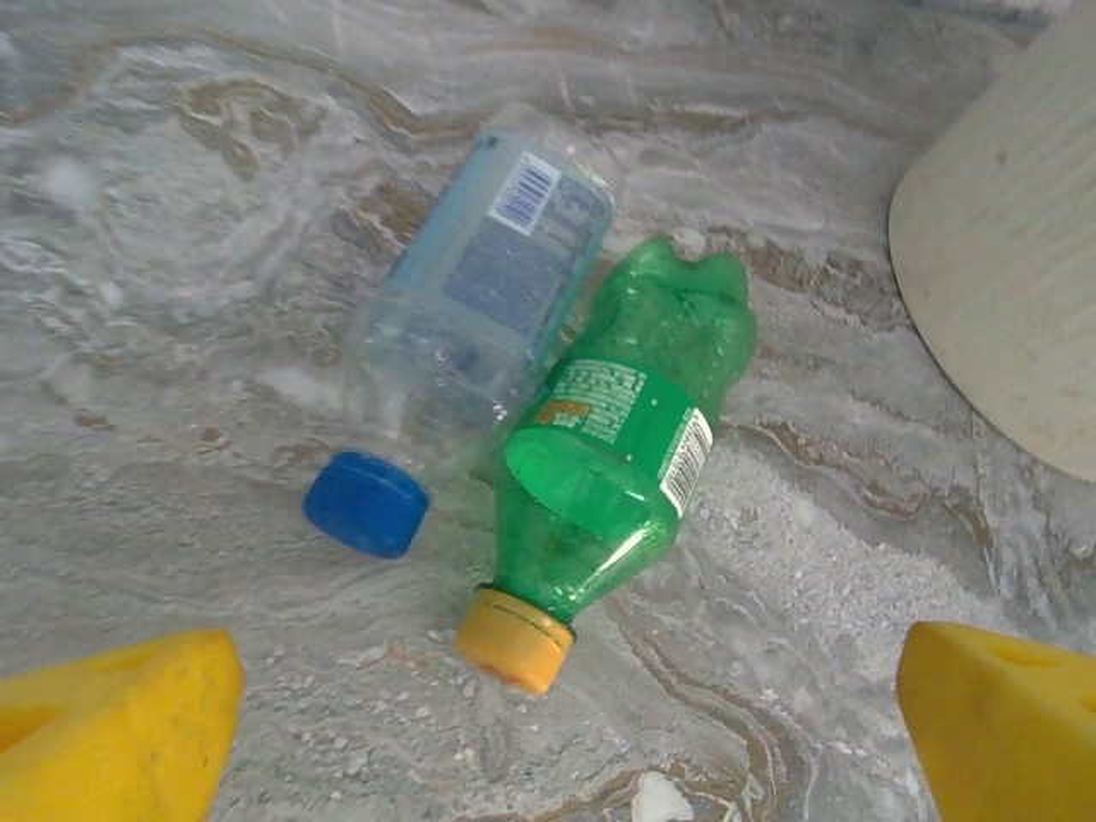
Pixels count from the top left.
Prompt: Holding which one near the lens would still let the robot see more of the scene, the blue cap at (363, 500) or the bottle at (603, 461)?
Response: The blue cap

Prompt: For the blue cap at (363, 500) to have a larger x coordinate than the bottle at (603, 461), which way must the x-axis increase across the image: left or right?
Response: Left

Prompt: Suppose the length of the bottle at (603, 461) minus the length of the blue cap at (363, 500) came out above zero. Must something have gone wrong?
Response: No

Prompt: If the photo is cropped starting at the upper edge, would the bottle at (603, 461) be removed before the orange cap at (507, 637)?
Response: Yes

Prompt: Suppose you stand behind the camera facing the same way. Which shoulder, right or left, is the blue cap at (363, 500) farther from?
Response: Right

